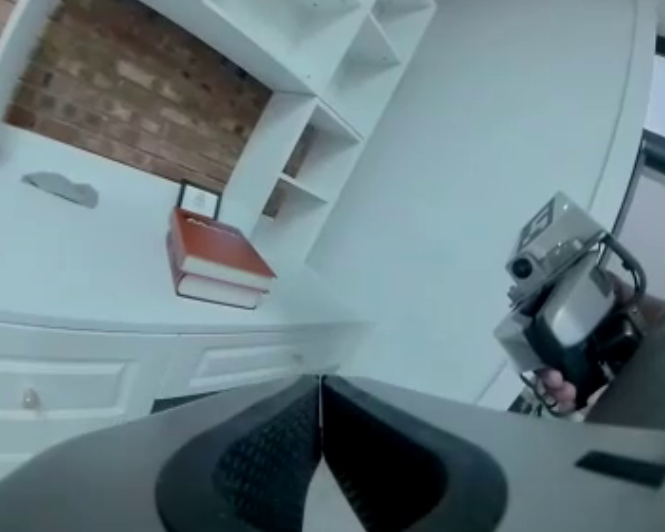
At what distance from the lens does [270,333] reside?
540 mm

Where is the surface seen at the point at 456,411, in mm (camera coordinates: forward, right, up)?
(80, 37, -44)

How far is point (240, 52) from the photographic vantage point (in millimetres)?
631

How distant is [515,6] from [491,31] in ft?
0.69

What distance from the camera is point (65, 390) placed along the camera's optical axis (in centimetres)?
29.2

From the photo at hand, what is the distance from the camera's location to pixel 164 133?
766 mm

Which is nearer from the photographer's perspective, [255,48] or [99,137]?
[255,48]

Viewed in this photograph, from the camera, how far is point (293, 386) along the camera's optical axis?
0.341 ft

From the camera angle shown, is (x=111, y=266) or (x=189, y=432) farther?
(x=111, y=266)

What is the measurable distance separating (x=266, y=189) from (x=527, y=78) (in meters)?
1.14

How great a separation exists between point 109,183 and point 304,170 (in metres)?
0.70

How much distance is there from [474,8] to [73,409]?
202.6 centimetres

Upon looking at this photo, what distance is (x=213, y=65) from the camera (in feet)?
2.46

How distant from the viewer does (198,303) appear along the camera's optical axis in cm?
45.6

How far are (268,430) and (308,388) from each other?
0.090 feet

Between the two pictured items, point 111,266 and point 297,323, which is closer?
point 111,266

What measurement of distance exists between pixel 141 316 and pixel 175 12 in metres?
0.73

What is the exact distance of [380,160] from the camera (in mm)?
1264

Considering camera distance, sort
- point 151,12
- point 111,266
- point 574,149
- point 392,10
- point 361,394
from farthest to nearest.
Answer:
point 392,10 > point 574,149 > point 151,12 > point 111,266 > point 361,394

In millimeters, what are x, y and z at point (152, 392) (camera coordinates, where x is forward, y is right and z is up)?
(405, -286, -212)

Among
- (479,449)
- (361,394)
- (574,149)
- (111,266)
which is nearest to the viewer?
(479,449)

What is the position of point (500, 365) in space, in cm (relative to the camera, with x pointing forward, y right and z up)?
(90.4, 57.2, -34.9)

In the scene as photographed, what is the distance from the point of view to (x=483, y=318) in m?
0.96
